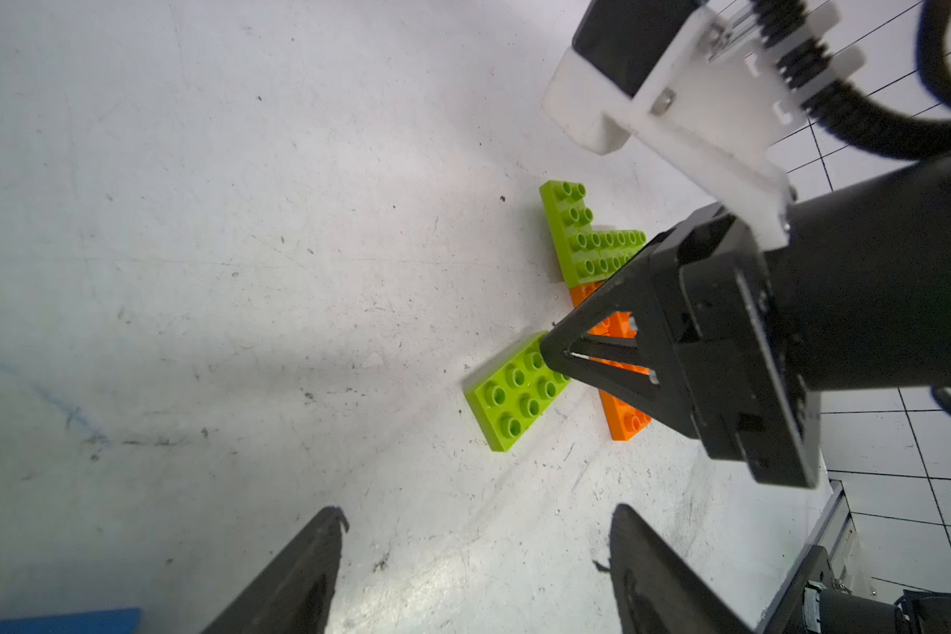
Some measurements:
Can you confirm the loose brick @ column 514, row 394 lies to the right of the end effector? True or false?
true
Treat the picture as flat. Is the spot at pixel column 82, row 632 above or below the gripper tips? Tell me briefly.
In the picture, the spot at pixel column 82, row 632 is below the gripper tips.
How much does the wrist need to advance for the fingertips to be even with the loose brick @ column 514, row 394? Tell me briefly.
About 7.7cm.
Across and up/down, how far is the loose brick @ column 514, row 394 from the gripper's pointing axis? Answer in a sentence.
Move the gripper 2.7cm right and 2.2cm down.
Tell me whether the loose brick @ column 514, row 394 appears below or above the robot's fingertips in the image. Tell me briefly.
In the image, the loose brick @ column 514, row 394 is above the robot's fingertips.
